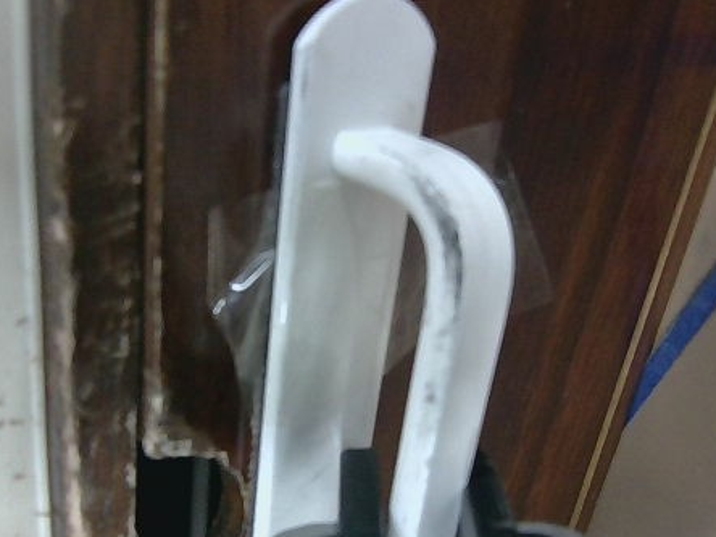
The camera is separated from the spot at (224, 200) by 12cm.
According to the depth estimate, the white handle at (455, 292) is 11cm from the camera.
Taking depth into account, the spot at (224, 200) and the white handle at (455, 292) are 4cm apart.
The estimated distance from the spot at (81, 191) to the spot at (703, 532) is 25cm.
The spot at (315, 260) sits 13cm from the camera.
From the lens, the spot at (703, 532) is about 26cm away.
